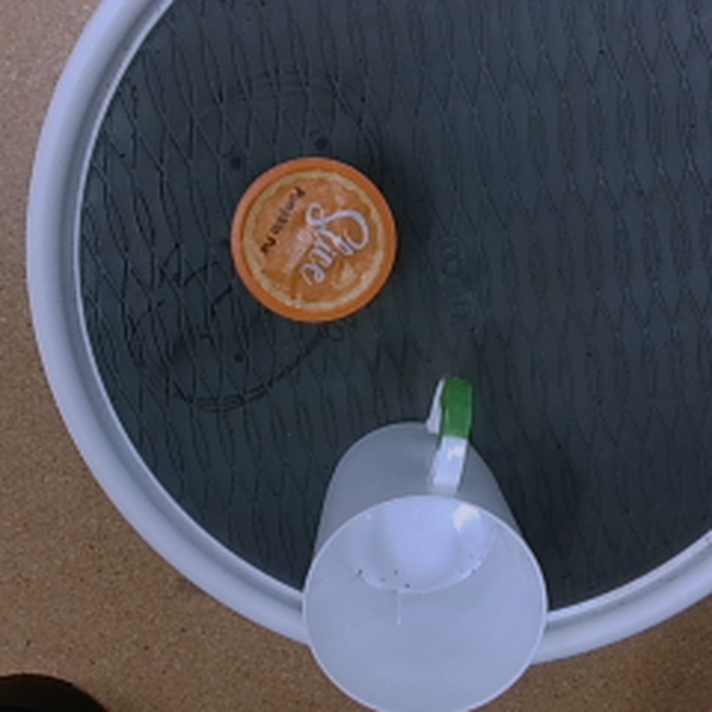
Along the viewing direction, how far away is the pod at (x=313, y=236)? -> 28.0cm
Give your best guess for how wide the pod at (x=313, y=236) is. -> 5.0cm
